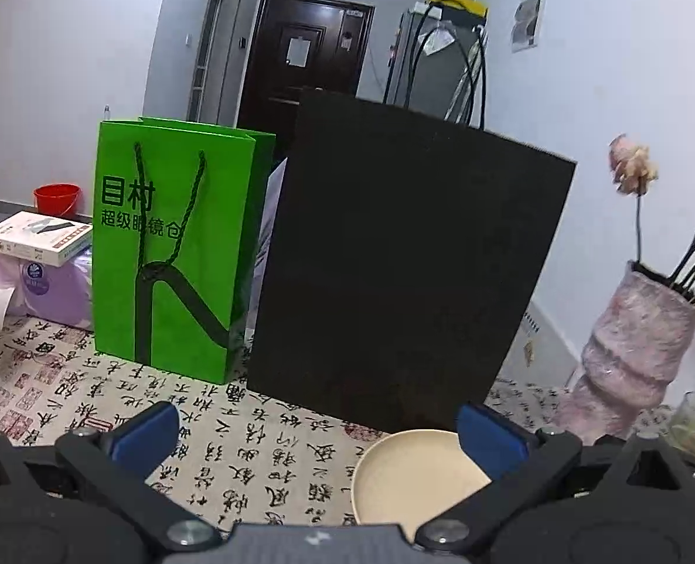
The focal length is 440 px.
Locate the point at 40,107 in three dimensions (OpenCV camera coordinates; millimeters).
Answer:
(-2088, -1240, 2299)

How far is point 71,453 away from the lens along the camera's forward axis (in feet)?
0.24

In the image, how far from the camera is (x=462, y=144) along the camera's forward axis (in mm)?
371

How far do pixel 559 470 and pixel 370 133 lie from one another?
35.5 centimetres

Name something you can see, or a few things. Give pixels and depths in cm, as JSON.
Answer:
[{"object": "black bag", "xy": [404, 282], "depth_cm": 41.9}, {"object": "tabletop", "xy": [30, 393], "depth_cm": 38.1}, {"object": "green bag", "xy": [176, 246], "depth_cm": 40.9}, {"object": "cream plate", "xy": [412, 477], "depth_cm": 42.6}]

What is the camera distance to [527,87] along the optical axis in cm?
187.5

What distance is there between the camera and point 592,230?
122.4cm

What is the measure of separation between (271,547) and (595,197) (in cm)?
146.0

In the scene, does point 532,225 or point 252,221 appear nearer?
point 532,225

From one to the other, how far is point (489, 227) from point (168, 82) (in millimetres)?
3001

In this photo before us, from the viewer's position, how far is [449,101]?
9.353 feet

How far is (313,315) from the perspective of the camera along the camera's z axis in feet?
1.47

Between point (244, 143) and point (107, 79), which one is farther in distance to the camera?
point (107, 79)

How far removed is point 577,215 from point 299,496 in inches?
52.22

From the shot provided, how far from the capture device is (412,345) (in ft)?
1.44

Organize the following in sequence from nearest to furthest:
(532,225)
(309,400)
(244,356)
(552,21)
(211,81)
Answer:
1. (532,225)
2. (309,400)
3. (244,356)
4. (552,21)
5. (211,81)

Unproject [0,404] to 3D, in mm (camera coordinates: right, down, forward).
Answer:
(-372, 130, 348)

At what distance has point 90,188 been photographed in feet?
8.40
